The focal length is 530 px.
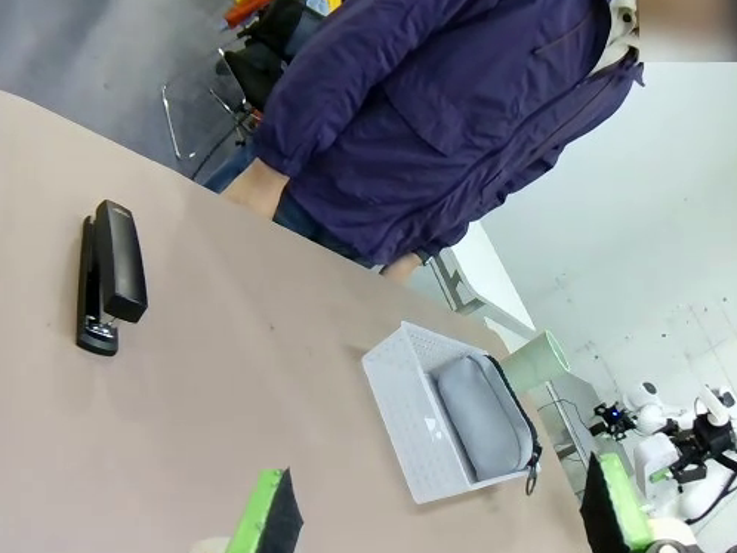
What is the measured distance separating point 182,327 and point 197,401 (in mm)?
69

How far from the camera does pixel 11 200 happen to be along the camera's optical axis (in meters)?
0.349

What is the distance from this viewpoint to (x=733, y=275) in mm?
3075

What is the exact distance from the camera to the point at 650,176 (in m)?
3.090

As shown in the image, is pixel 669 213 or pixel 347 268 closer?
pixel 347 268

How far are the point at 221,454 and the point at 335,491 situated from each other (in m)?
0.132

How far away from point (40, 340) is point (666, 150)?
3.388 meters

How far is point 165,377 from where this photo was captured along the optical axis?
1.284ft

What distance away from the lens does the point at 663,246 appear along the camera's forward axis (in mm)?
3411

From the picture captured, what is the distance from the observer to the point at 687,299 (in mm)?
3227

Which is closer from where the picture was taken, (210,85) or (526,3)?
(526,3)

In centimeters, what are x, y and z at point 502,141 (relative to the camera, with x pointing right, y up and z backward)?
(19.0, 19.8, -73.9)

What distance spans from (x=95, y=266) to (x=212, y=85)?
2.345 metres

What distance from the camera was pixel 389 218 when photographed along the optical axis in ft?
2.590

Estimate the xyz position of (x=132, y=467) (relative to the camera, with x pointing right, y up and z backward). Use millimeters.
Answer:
(-161, -124, -319)

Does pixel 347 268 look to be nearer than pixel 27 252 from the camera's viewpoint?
No

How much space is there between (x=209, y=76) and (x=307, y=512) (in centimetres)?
250.9

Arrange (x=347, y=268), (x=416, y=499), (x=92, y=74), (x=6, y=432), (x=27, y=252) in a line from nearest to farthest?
1. (x=6, y=432)
2. (x=27, y=252)
3. (x=416, y=499)
4. (x=347, y=268)
5. (x=92, y=74)

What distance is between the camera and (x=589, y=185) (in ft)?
10.133

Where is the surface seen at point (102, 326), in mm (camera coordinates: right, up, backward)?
(-193, -32, -354)

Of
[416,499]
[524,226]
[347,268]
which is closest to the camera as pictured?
[416,499]

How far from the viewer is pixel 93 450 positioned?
0.303 m

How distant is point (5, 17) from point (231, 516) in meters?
1.949
